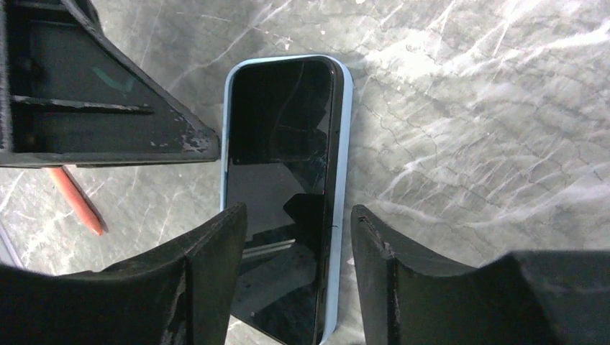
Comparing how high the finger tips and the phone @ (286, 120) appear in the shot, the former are lower.
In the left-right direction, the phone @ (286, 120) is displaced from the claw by 6 mm to the left.
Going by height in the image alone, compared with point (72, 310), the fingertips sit higher.
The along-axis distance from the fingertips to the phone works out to 38 mm.
